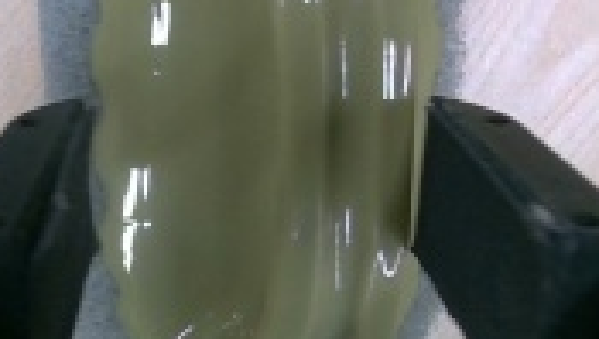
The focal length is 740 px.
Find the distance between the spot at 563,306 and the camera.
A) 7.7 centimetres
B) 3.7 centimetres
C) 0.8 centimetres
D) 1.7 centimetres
A)
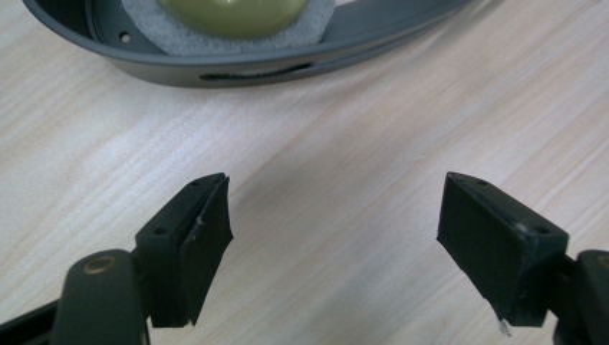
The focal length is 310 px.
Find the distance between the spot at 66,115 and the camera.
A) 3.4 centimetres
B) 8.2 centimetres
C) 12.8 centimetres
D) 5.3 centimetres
C)
